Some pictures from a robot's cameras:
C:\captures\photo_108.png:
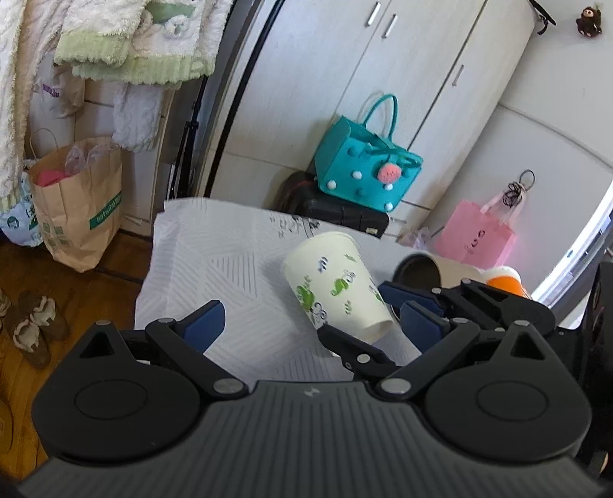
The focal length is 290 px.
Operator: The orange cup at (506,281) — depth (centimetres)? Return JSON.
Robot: {"result_cm": 33}
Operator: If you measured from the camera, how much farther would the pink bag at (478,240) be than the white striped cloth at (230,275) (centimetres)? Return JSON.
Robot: {"result_cm": 72}
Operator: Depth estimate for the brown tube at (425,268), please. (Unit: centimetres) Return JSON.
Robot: {"result_cm": 26}
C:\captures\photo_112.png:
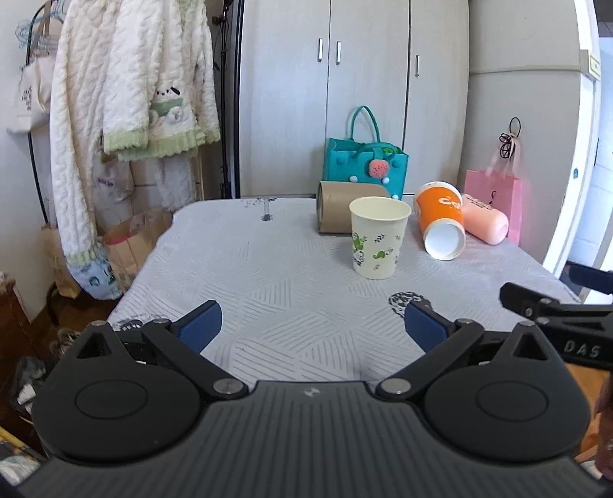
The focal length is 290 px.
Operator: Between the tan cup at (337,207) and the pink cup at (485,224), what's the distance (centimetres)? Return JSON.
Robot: {"result_cm": 25}
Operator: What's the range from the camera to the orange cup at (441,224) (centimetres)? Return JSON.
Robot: {"result_cm": 34}
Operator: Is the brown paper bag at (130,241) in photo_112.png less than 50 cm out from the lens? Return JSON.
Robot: {"result": false}
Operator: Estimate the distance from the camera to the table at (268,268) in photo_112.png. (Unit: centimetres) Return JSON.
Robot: {"result_cm": 33}
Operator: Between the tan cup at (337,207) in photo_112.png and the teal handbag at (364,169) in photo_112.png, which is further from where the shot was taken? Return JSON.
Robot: {"result": "teal handbag"}
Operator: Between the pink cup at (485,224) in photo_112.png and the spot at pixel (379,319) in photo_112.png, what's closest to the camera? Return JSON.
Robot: {"result": "spot at pixel (379,319) in photo_112.png"}
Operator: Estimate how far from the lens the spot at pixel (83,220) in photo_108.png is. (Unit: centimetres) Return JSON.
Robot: {"result_cm": 60}
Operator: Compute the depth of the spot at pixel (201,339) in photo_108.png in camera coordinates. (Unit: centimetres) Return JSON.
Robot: {"result_cm": 11}
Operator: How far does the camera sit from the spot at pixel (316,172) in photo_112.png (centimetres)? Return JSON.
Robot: {"result_cm": 111}
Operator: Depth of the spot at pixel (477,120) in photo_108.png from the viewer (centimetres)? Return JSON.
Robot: {"result_cm": 99}
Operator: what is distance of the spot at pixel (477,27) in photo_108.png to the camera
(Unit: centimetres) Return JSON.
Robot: {"result_cm": 71}
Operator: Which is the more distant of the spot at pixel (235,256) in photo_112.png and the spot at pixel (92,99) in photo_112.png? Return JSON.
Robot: {"result": "spot at pixel (92,99) in photo_112.png"}
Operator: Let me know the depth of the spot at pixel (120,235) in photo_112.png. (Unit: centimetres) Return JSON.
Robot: {"result_cm": 93}
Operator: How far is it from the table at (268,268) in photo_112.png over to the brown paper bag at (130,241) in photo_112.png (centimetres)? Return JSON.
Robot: {"result_cm": 76}
